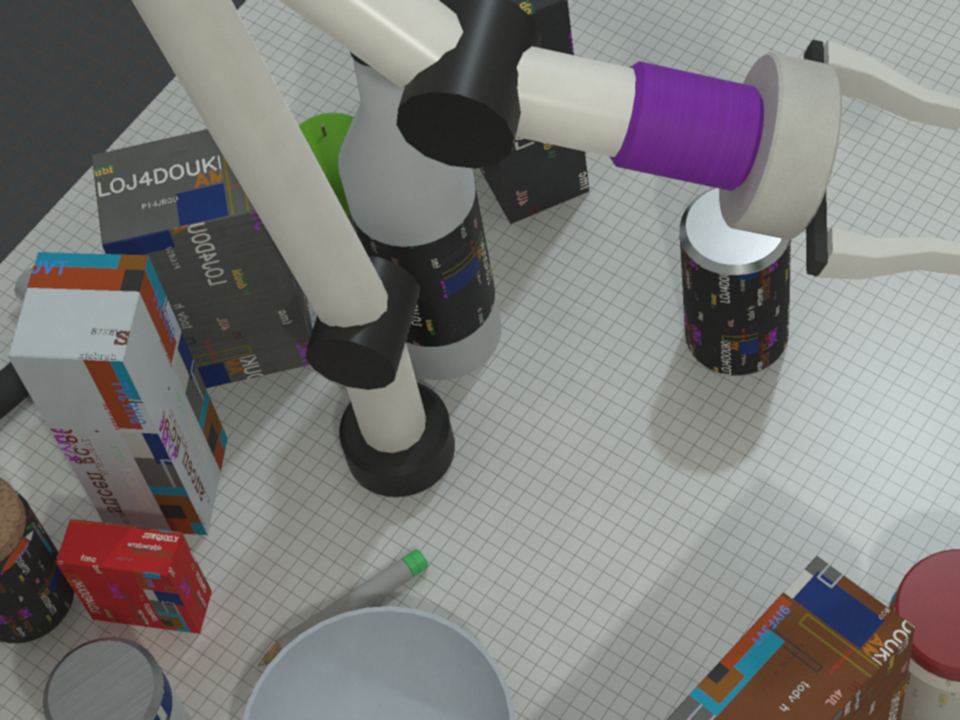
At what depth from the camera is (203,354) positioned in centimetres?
131.5

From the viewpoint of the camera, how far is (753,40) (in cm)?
145.2

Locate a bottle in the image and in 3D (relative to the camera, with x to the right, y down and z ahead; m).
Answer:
(421, 233), at (-0.034, -0.073, 1.196)

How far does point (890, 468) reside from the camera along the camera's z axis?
49.66 inches

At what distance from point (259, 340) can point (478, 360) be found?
14.0 cm

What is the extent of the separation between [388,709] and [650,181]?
1.350 feet

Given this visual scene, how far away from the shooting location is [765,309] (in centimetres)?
124.6

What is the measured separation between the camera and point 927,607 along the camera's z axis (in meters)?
1.087

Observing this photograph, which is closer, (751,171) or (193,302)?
(751,171)

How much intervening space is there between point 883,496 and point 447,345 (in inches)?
11.18

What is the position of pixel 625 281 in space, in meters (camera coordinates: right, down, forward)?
(0.095, -0.052, 1.356)

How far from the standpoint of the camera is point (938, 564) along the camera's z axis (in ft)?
3.607

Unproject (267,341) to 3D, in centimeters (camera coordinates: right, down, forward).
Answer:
(-13.5, -1.2, 131.7)

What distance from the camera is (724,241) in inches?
47.88

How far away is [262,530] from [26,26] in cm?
137.5

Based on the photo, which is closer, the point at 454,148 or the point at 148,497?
the point at 454,148

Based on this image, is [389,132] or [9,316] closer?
[389,132]

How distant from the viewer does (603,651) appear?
1.219 m
